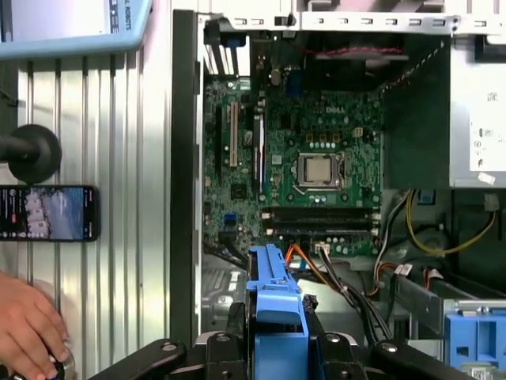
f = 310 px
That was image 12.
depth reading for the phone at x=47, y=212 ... 43.2 cm
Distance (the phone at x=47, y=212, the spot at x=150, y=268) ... 16.1 cm
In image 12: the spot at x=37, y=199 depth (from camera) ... 43.3 cm
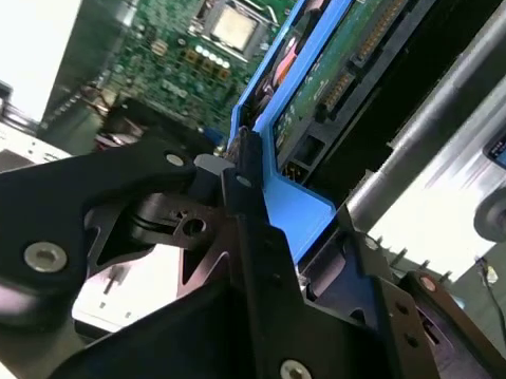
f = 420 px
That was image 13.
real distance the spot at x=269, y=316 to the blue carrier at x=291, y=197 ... 6.2 cm
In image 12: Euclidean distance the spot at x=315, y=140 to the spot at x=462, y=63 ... 18.4 cm
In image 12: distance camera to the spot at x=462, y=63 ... 29.1 cm
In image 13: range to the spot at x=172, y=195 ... 10.3 cm
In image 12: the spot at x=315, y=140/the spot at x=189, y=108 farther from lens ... the spot at x=315, y=140
